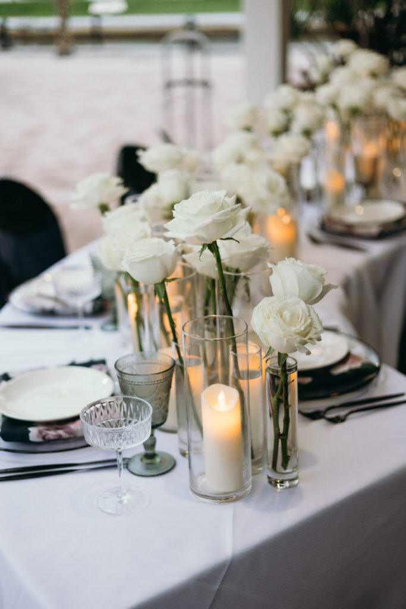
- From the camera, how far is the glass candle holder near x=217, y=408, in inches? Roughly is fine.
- Somewhere near 52 in.
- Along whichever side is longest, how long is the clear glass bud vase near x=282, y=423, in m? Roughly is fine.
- About 0.17 m.
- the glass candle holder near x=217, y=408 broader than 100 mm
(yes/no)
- No.
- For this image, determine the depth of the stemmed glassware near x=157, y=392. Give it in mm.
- 1367 mm, roughly.
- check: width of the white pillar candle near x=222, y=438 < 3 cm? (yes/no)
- No.
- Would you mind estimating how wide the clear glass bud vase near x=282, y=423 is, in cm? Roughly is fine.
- Something like 4 cm.
